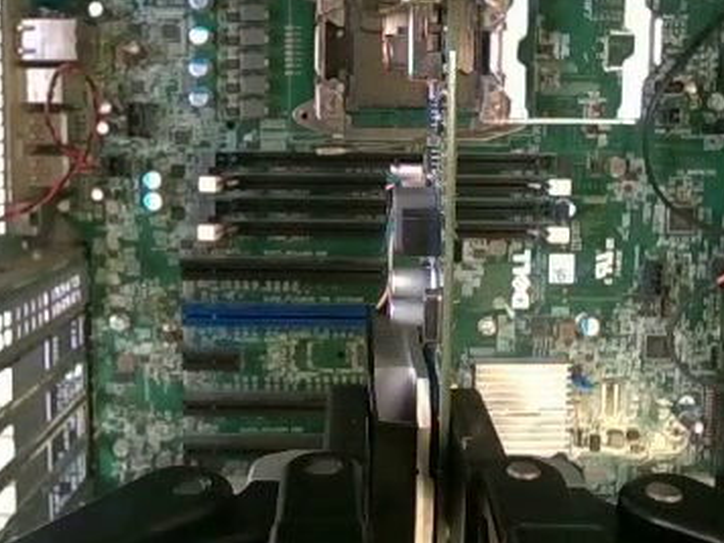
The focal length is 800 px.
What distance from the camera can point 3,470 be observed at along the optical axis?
0.28 metres

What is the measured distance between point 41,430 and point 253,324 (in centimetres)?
9.6

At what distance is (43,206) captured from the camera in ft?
1.10

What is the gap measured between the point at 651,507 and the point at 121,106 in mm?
295

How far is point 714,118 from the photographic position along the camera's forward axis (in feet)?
1.13

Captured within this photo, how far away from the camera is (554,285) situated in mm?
358

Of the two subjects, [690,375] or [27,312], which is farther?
[690,375]

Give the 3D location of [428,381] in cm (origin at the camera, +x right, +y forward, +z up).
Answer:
(1.2, 14.4, -1.9)

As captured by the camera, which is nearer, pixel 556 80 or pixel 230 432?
pixel 556 80

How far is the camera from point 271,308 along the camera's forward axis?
1.161 ft

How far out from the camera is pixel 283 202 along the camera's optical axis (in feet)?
1.14

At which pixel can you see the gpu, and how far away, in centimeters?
(434, 230), 15.2 centimeters

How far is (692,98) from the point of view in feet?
1.12

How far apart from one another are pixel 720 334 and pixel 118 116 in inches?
11.14

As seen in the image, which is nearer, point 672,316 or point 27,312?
point 27,312

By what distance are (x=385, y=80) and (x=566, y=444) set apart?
0.593 ft

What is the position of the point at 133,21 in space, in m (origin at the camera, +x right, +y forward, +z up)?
(-0.099, 0.335, 0.108)

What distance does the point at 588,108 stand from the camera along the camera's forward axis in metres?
0.34

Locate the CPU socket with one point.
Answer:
(397,39)
